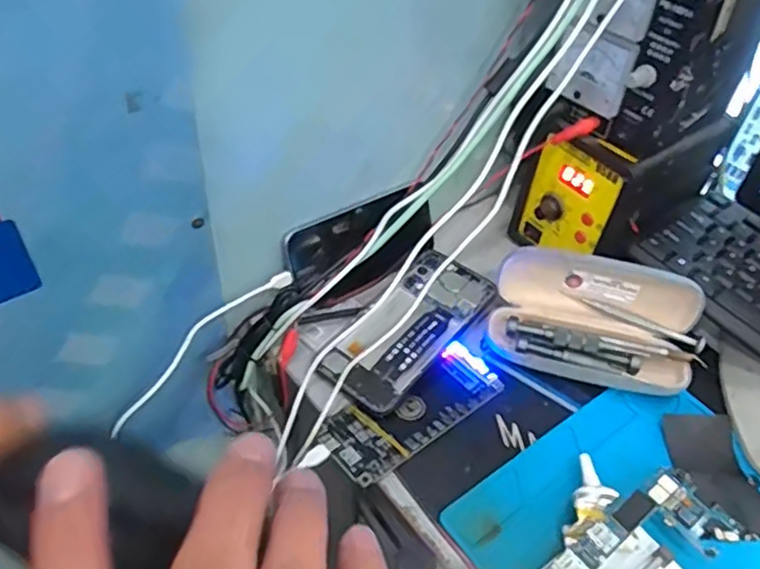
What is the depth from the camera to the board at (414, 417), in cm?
48.7
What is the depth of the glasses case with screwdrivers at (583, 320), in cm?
52.4
